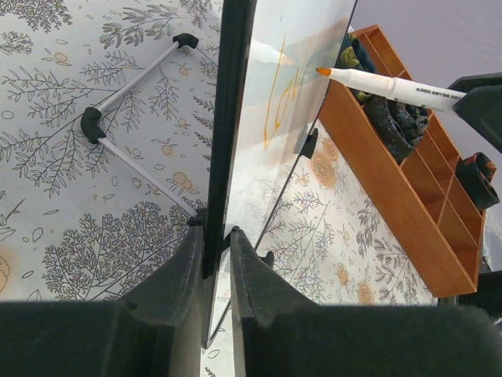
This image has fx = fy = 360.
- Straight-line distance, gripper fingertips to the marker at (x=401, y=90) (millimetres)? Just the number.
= 106
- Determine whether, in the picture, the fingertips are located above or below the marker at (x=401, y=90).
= below
